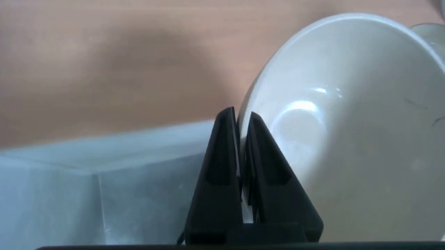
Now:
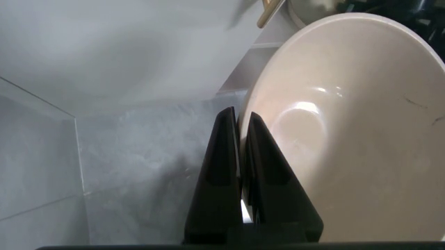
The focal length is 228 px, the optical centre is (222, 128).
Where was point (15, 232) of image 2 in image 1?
out of view
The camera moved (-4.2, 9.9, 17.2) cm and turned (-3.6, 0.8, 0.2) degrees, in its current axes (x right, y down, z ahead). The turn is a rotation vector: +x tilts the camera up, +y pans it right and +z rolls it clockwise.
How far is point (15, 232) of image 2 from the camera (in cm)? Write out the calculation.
In image 1: out of view, so can't triangulate
Depth ≈ 41.2 cm
